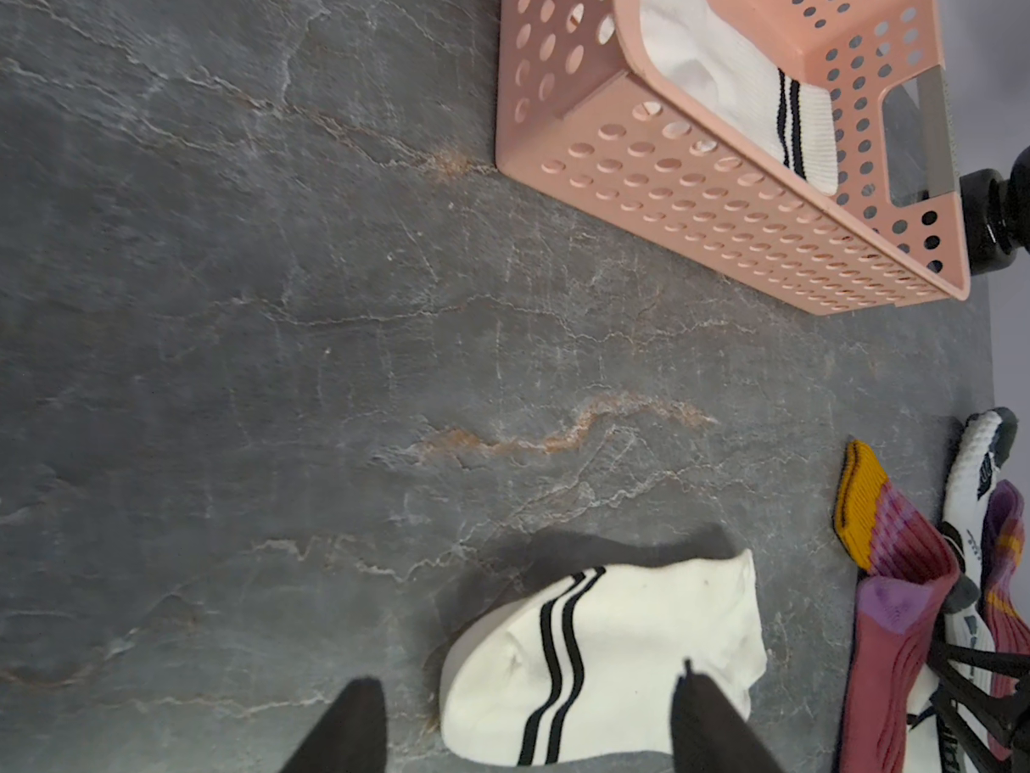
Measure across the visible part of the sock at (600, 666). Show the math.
Actual size ≈ 7.4 cm
Opposite edges: (590, 569), (609, 752)
Size in the image = √((609 − 590)² + (752 − 569)²) = 184 px
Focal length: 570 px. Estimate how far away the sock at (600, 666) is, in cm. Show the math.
Distance from the camera = focal length × actual size / size in the image = 570 × 7.4 / 184 = 22.9 cm
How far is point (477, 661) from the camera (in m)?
0.189
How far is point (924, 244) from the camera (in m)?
0.347
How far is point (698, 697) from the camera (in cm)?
8.3
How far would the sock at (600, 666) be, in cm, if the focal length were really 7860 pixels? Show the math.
Distance from the camera = focal length × actual size / size in the image = 7860 × 7.4 / 184 = 316.1 cm
